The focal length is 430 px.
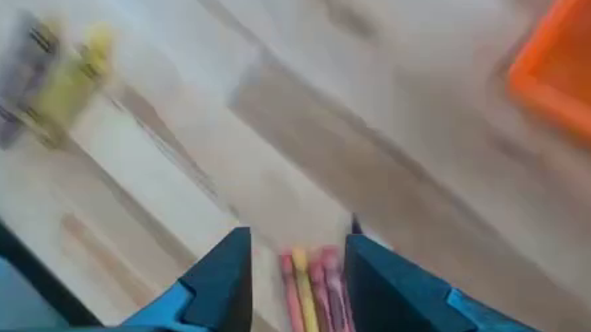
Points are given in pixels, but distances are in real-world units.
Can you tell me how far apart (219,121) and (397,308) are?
0.652ft

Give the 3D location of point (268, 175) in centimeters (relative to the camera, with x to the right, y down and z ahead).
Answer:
(-1.6, 0.6, 25.4)

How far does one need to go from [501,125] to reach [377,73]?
6.7cm

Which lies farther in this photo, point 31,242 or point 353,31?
point 31,242

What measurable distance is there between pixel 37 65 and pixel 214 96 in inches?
5.10

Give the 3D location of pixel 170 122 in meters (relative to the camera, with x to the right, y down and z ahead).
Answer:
(-0.078, -0.027, 0.265)

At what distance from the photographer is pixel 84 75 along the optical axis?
0.273 m

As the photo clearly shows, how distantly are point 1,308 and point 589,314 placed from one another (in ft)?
1.284

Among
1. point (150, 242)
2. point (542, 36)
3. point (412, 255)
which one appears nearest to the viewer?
point (542, 36)

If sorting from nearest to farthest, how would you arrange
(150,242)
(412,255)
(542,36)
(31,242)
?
(542,36), (412,255), (150,242), (31,242)

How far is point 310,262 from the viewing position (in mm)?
253

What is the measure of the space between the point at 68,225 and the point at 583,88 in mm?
317

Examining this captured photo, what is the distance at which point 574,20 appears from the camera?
0.208 metres

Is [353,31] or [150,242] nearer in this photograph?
[353,31]

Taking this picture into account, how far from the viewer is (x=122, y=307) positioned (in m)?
0.291

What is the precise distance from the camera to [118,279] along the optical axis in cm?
28.9

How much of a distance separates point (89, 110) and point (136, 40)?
0.189ft

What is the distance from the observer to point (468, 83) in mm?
223

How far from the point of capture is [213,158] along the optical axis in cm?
26.1

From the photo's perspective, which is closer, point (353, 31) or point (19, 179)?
point (353, 31)

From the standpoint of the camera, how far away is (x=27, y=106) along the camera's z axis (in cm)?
28.5

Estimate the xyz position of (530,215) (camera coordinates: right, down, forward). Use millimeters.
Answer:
(118, 25, 225)

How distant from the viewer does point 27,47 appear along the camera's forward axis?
0.917ft
